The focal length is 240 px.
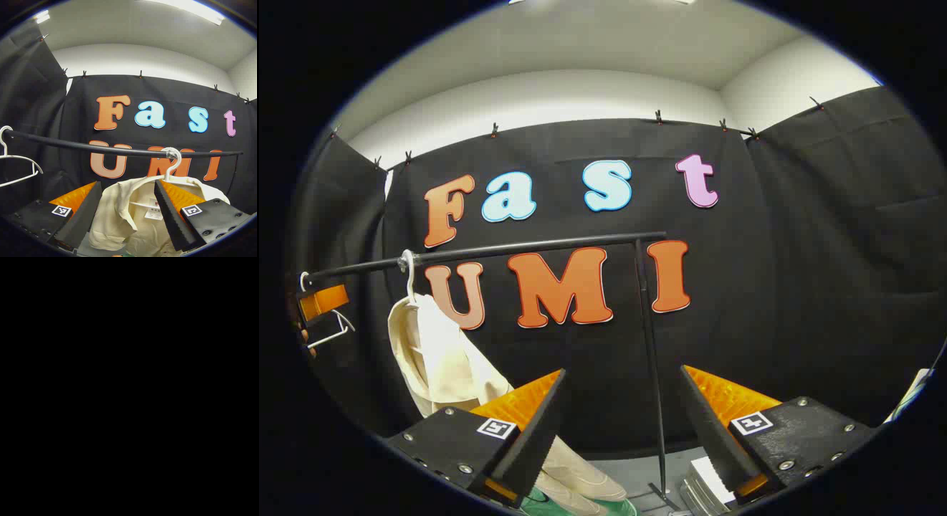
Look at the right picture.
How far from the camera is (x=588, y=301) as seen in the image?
0.851 metres

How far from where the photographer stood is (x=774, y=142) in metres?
0.847

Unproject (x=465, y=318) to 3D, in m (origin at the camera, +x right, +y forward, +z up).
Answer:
(-0.565, 0.781, -0.273)

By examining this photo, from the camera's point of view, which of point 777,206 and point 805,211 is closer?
point 805,211

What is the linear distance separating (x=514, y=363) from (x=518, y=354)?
53 millimetres

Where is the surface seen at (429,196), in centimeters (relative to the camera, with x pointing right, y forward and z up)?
(-90.4, 89.1, 36.3)

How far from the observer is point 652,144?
3.217 ft

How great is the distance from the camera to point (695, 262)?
91.8cm

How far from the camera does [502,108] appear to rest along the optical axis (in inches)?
40.41

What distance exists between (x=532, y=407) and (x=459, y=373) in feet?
0.602

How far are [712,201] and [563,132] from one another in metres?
0.825

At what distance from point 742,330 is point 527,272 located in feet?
3.300

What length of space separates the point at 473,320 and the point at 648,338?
0.724 metres

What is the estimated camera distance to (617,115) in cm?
106.2

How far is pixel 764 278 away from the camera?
927mm

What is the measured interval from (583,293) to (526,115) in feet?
3.837

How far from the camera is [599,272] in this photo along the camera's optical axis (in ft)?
2.826

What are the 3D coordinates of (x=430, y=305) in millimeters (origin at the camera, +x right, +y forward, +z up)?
(-249, 252, -74)

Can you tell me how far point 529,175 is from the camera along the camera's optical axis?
936 mm

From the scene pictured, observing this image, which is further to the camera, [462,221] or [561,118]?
[561,118]
